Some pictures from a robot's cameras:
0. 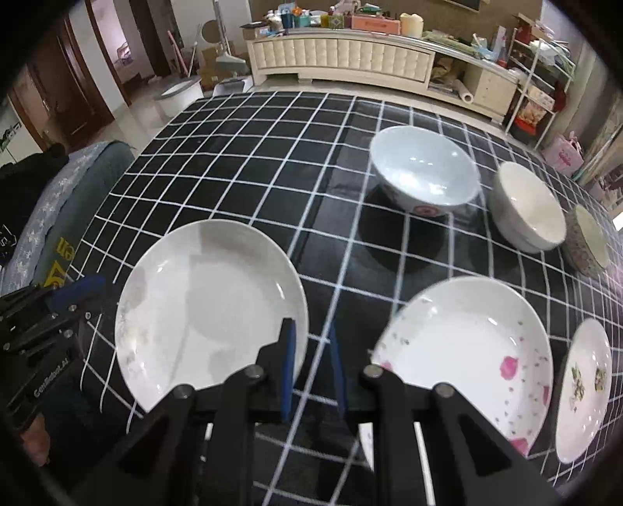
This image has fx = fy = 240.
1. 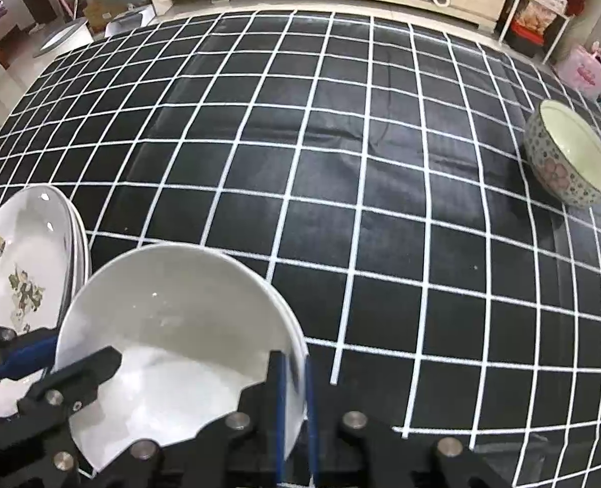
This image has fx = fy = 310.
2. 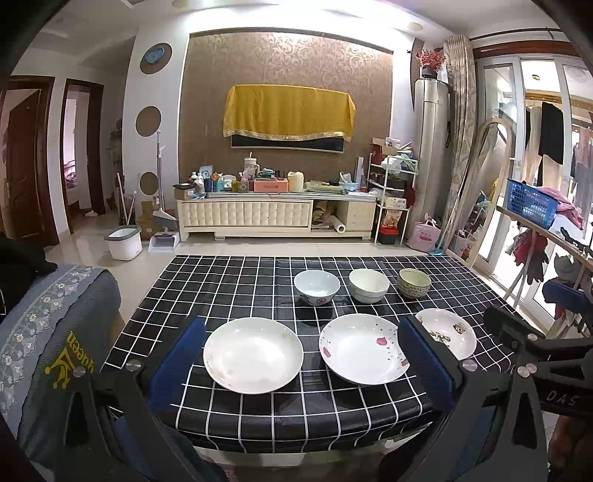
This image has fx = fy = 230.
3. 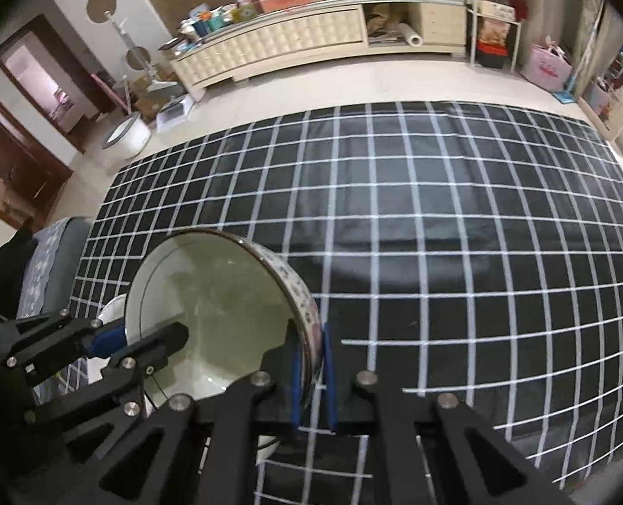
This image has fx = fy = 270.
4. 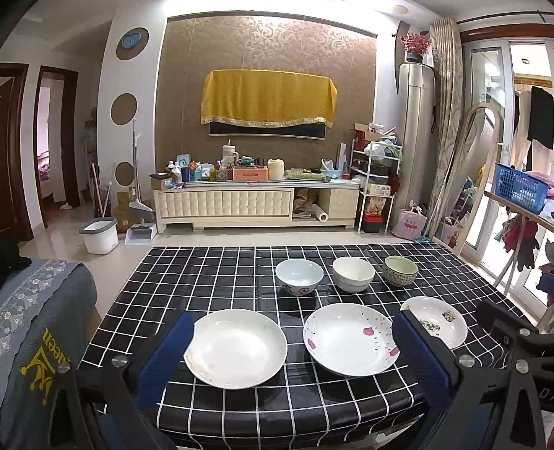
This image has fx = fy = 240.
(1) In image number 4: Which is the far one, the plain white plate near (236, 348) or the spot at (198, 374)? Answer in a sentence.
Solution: Of the plain white plate near (236, 348) and the spot at (198, 374), the camera is farther from the plain white plate near (236, 348).
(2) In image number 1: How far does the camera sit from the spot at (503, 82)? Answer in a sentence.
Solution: From the lens, the spot at (503, 82) is about 28.3 cm away.
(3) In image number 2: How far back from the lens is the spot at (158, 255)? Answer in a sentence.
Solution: Relative to the camera, the spot at (158, 255) sits at a depth of 157.5 cm.
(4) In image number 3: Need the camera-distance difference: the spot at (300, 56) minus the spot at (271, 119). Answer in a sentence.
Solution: The spot at (300, 56) is farther from the camera than the spot at (271, 119) by 77.0 cm.
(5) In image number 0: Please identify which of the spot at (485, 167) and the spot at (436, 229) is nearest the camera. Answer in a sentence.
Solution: Of the spot at (485, 167) and the spot at (436, 229), the one in front from the camera's view is the spot at (436, 229).
